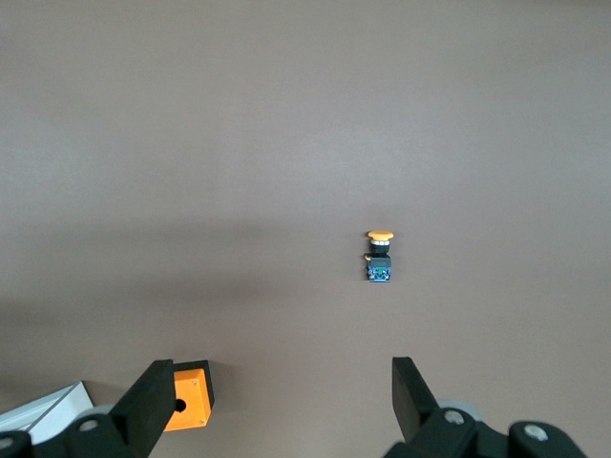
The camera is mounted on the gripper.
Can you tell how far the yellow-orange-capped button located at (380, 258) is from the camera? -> Looks like 56.9 cm.
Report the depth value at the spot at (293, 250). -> Its depth is about 59.2 cm.
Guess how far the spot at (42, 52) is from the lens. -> Close to 54.9 cm.
